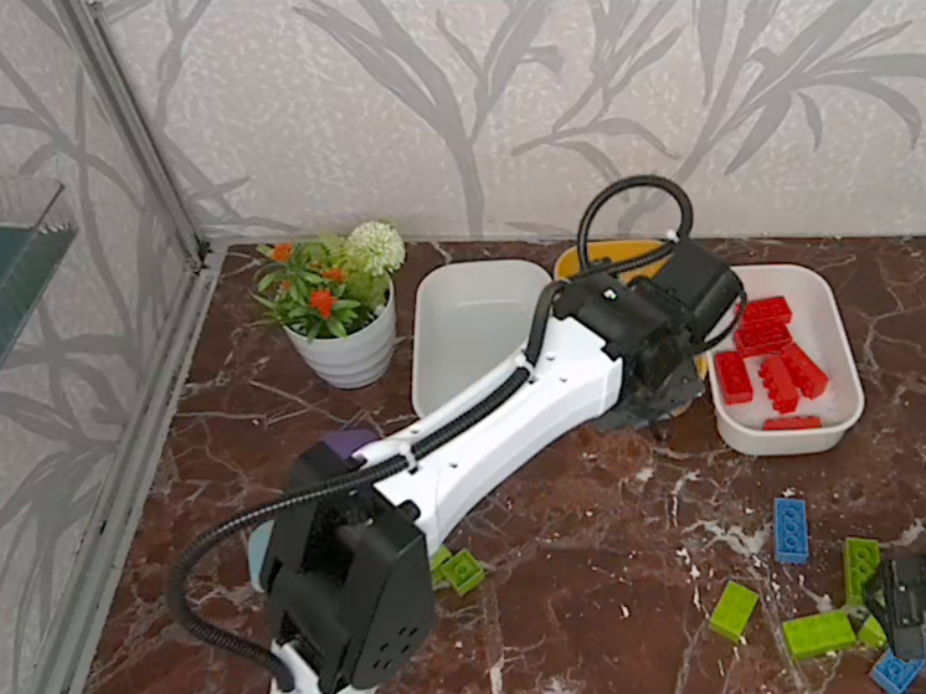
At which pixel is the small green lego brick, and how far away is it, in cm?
(731, 615), 89.5 cm
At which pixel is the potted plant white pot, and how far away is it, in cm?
(334, 296), 97.6 cm
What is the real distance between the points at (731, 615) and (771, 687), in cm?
7.4
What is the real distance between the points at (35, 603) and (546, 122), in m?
0.767
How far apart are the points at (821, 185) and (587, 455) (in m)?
0.488
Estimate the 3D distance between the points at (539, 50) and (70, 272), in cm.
57.9
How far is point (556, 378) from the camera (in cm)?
58.0
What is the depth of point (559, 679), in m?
0.865
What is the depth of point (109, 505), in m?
1.034
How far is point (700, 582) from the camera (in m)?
0.926
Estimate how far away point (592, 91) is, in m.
1.100
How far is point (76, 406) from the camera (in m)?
1.015
